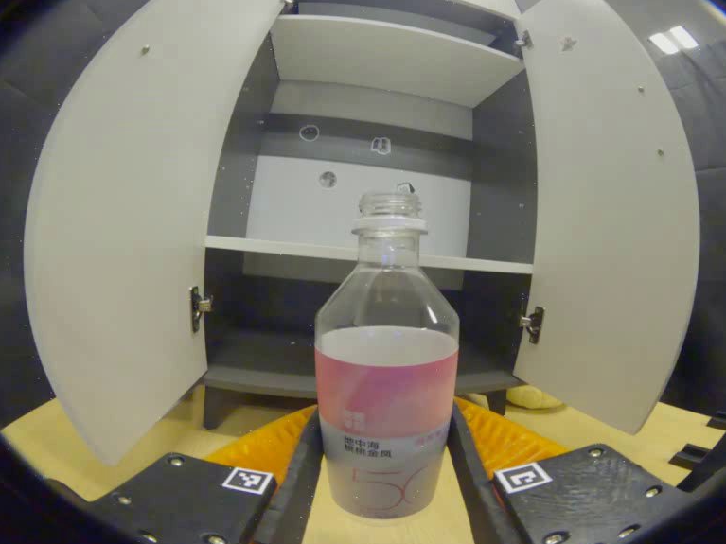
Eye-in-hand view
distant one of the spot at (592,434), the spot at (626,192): The spot at (592,434).
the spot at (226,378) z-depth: 0.342 m.
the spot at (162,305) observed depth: 0.253 m.
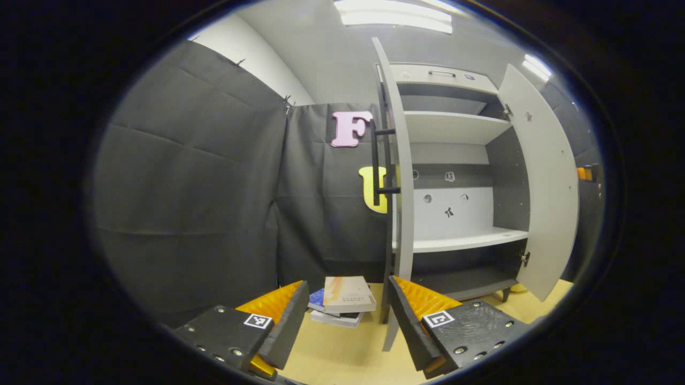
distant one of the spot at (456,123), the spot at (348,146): The spot at (348,146).
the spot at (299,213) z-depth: 1.003 m.
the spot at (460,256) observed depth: 0.548 m.
